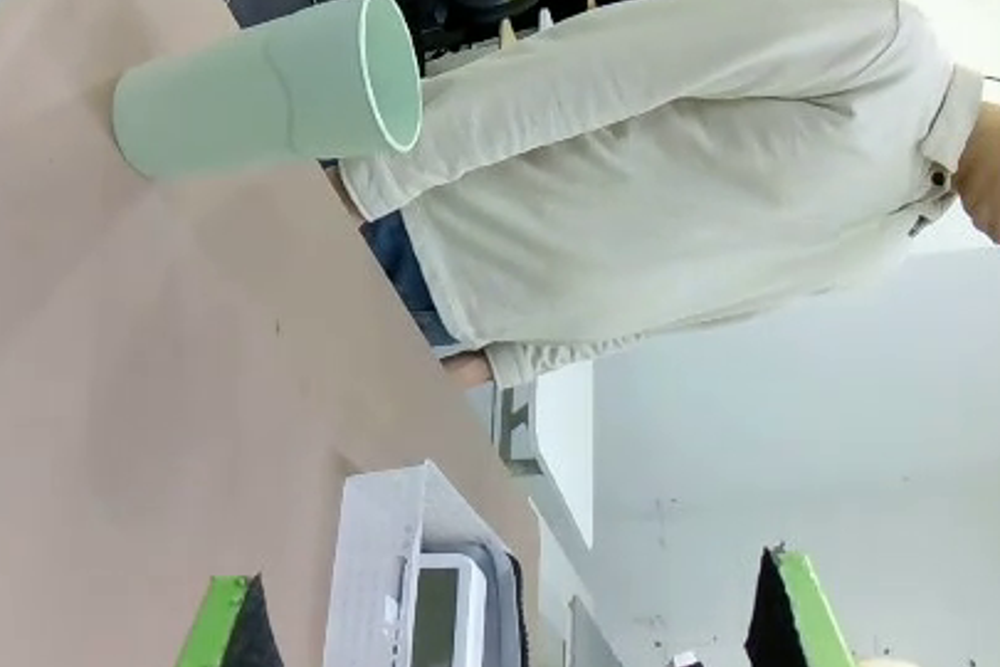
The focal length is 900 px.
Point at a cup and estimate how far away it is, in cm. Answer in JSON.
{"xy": [275, 87], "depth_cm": 43.6}
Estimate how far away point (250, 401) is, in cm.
60.0
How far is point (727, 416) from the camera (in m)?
3.338
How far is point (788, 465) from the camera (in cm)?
350.0
